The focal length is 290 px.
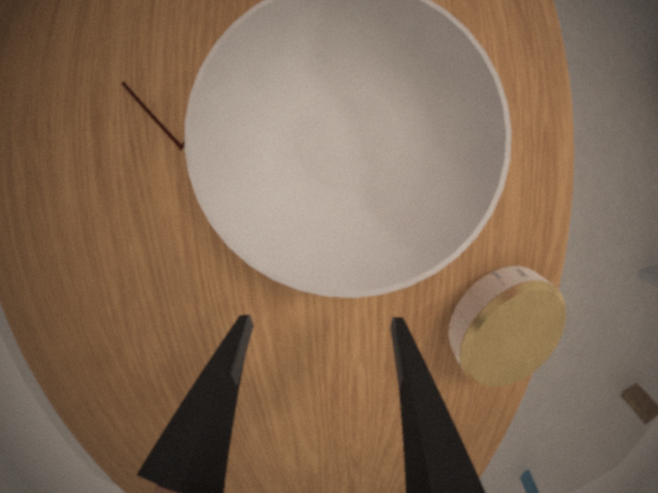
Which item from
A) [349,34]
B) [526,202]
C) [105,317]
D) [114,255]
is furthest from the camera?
[105,317]

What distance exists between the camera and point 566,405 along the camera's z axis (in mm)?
1418

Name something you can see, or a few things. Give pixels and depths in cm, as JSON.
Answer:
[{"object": "hex key", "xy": [153, 117], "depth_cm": 15.7}, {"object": "can", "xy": [506, 326], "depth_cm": 14.8}, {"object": "bowl", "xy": [347, 138], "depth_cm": 15.4}]

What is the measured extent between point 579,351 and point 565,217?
193.7 cm

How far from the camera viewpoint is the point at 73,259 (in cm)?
20.0

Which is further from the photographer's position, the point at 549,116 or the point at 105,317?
the point at 105,317

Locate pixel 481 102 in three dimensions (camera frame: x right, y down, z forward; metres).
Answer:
(0.073, -0.068, 0.112)

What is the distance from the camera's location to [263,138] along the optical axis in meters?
0.15

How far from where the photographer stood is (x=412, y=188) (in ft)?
0.51

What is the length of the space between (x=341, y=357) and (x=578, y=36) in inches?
68.78

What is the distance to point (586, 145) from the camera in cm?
93.2

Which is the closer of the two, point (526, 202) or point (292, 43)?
point (292, 43)

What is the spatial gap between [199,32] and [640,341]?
294.9 centimetres

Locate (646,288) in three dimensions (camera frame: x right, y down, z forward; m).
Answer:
(2.209, 0.335, 1.110)

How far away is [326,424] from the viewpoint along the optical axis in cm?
22.8

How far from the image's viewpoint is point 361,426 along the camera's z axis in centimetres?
22.6

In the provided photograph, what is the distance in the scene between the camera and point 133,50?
0.14 meters

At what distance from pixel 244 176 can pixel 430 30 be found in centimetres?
12.2
